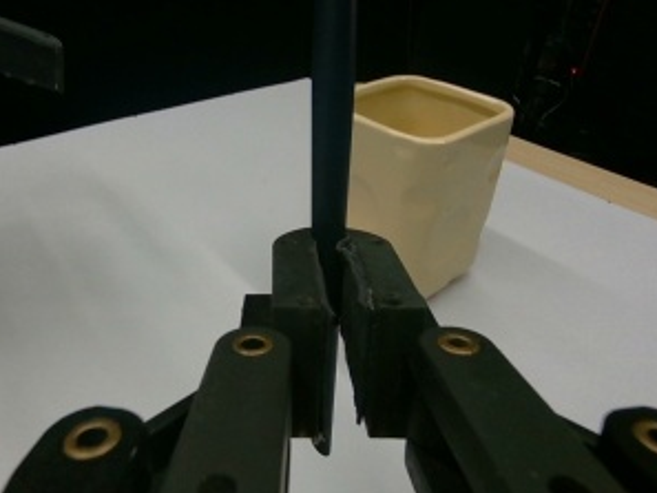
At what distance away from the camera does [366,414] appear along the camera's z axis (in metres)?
0.078

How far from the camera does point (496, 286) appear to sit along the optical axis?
313 mm

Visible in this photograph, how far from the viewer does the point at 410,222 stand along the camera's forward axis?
25.0 centimetres

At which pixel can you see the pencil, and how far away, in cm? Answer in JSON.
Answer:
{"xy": [330, 109], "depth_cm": 7.7}

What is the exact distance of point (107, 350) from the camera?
0.253 metres

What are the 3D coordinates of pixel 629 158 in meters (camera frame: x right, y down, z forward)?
(1.016, -0.302, 1.715)

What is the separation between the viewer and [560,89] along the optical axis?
1.796 meters

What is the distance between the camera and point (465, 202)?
265 millimetres

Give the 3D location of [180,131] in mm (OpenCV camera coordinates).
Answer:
(-158, -122, 497)

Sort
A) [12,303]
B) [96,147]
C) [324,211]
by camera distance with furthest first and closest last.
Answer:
[96,147] > [12,303] > [324,211]

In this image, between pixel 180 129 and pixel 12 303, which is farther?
pixel 180 129

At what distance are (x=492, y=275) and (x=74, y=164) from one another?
0.373 meters

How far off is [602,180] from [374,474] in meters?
0.393

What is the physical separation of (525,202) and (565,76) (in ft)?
5.354

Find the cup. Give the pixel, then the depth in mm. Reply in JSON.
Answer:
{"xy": [421, 169], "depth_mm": 232}

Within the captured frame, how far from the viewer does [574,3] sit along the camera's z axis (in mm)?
1683

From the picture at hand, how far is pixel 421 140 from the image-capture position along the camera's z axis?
0.225 meters

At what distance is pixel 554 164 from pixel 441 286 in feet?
0.916

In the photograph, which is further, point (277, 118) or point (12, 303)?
point (277, 118)
